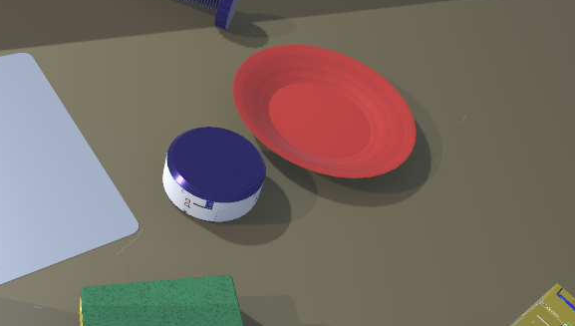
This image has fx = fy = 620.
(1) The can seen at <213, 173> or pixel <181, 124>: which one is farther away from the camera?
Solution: pixel <181, 124>
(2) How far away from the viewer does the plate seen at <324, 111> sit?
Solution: 0.648 meters
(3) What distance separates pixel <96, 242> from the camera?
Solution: 0.472 meters
